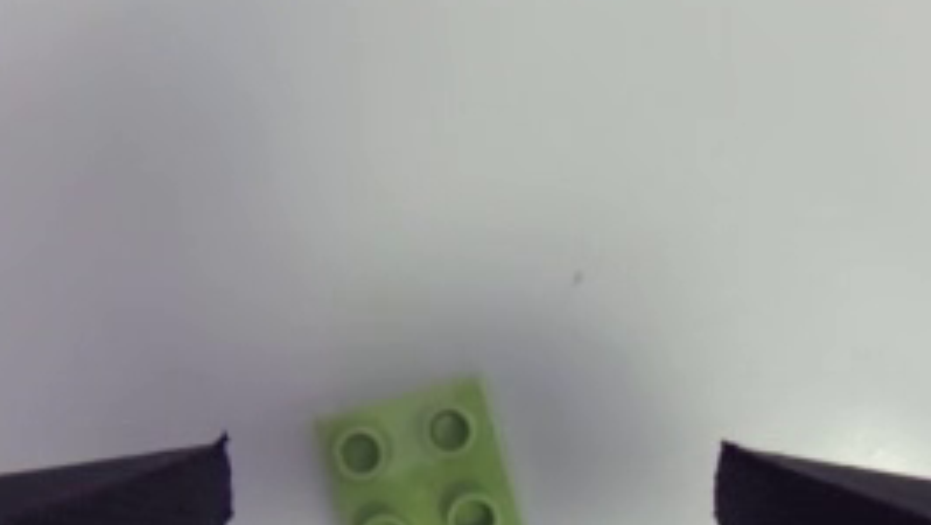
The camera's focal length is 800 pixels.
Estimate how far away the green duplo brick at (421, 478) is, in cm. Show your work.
True size ≈ 3.2 cm
Edges: (332, 504), (501, 456)
Size in the image = √((501 − 332)² + (504 − 456)²) = 176 px
Distance = focal length × true size ÷ size in the image = 800 × 3.2 ÷ 176 = 14.5 cm
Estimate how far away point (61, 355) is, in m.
0.163
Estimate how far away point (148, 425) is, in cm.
16.0
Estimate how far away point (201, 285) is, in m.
0.164
